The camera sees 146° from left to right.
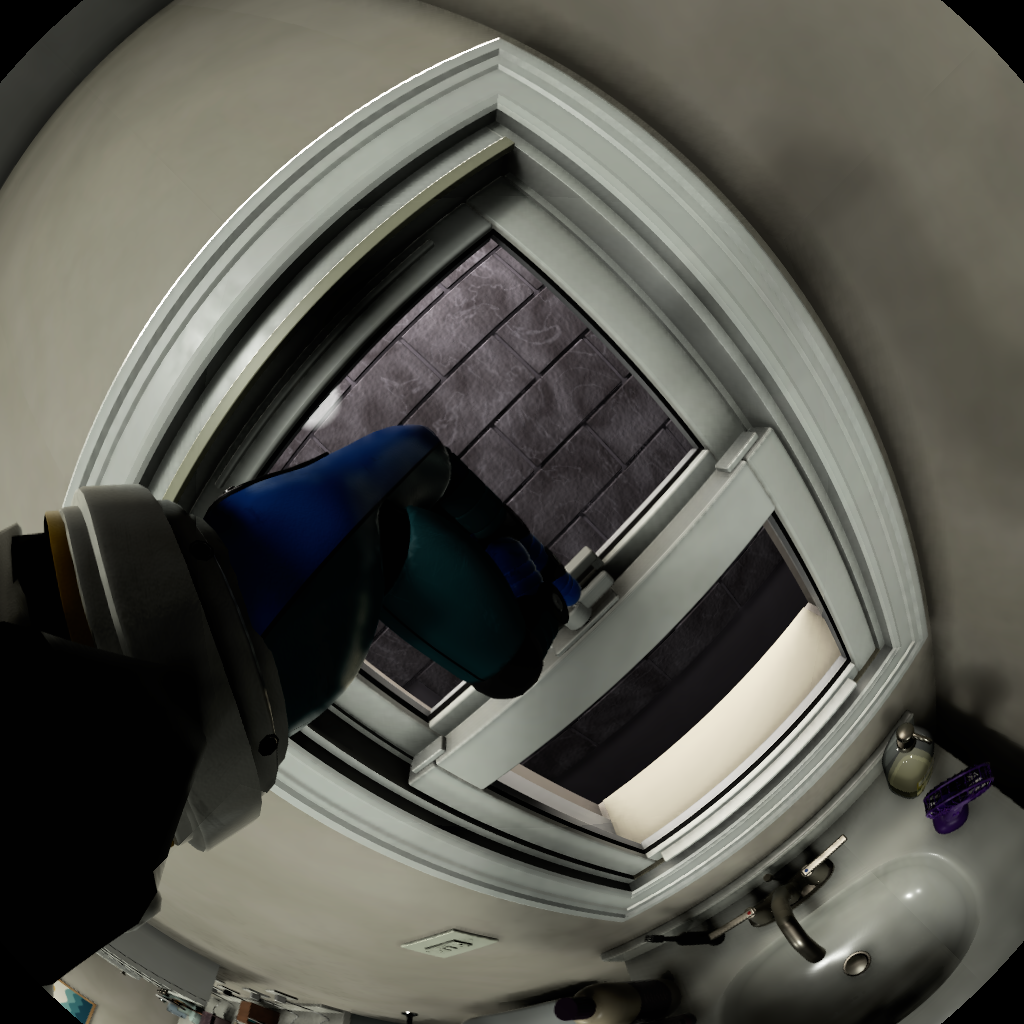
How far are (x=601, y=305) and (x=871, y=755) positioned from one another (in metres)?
0.706

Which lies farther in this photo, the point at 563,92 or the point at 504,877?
the point at 504,877

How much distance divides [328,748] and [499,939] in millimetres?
438

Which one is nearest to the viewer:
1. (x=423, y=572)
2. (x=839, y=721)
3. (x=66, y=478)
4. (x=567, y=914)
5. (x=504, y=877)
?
(x=423, y=572)

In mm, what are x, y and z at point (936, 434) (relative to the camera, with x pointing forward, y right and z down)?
(189, 341, -62)

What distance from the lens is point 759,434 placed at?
10.28 inches

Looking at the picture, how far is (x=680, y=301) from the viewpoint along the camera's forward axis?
232 millimetres

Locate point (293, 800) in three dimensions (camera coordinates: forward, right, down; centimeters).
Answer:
(23.3, -17.7, 23.3)

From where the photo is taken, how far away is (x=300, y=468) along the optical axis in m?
0.087

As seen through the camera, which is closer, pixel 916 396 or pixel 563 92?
pixel 563 92

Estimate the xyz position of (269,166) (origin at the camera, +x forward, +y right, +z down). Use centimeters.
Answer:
(17.0, -16.9, -24.1)

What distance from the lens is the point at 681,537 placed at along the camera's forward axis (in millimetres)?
260

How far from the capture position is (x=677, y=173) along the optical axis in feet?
0.606

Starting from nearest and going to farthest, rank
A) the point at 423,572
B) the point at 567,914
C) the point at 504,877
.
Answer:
the point at 423,572, the point at 504,877, the point at 567,914

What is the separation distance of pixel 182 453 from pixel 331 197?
19.2 cm

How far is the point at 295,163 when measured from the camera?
0.520ft

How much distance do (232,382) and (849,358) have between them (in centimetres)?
45.9

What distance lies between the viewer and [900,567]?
0.882ft

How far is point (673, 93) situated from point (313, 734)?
1.759ft

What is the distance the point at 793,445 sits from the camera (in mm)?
254

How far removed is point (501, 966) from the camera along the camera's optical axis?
1.191 feet

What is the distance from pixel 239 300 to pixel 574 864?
0.572m

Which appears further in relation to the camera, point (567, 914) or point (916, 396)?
point (567, 914)
